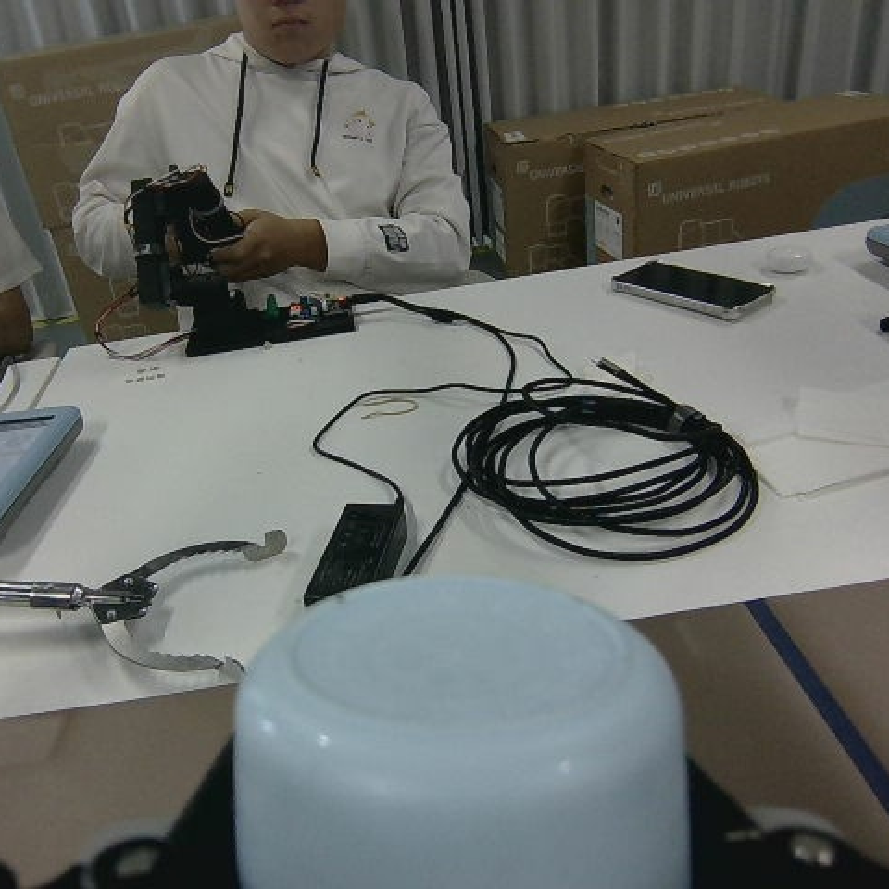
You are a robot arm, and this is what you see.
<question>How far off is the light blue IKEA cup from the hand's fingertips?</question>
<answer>The Euclidean distance from the gripper fingertips to the light blue IKEA cup is 67 millimeters.</answer>
